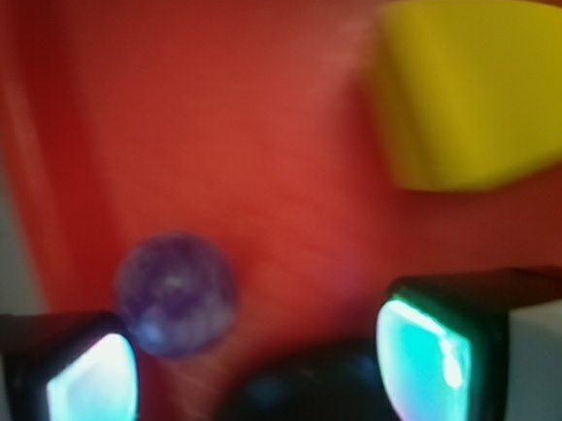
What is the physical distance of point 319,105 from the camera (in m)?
0.080

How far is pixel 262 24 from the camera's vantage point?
0.263 feet

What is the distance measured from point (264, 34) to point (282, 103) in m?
0.018

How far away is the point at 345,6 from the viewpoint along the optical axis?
0.078 meters

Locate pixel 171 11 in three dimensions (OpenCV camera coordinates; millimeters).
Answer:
(-29, -54, 82)

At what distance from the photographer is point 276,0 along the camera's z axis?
0.080 metres

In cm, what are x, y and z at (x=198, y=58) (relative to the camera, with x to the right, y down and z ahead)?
(-2.1, -4.0, 8.2)

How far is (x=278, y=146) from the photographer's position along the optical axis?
81mm

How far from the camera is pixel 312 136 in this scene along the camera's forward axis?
0.264 feet

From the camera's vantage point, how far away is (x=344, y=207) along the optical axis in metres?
0.080

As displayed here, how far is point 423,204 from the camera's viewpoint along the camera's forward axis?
0.255 ft

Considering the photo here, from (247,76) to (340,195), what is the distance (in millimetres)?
38

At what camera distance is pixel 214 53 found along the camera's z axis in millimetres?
82

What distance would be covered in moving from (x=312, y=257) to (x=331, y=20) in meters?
0.059

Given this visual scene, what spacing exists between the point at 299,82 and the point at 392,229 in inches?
1.68

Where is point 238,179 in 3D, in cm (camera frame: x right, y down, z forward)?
(-1.1, -0.8, 8.2)
